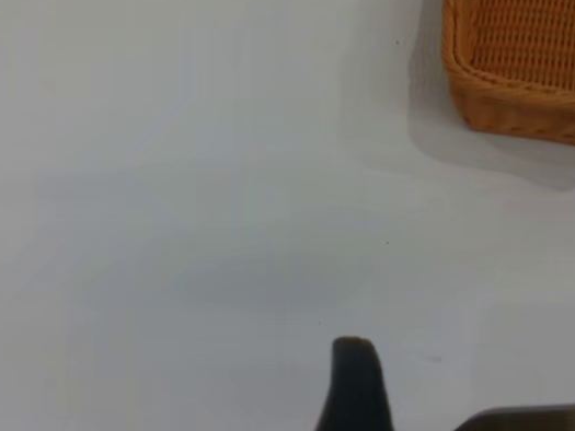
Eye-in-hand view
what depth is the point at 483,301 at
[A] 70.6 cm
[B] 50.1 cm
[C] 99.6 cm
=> [B]
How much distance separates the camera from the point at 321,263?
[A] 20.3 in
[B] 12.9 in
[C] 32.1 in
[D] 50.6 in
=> [A]
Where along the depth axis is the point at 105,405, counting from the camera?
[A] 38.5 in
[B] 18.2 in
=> [B]
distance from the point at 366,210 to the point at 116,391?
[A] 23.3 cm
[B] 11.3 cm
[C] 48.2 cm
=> [A]
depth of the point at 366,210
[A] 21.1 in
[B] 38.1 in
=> [A]
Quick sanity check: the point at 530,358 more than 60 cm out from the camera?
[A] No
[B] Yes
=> [A]
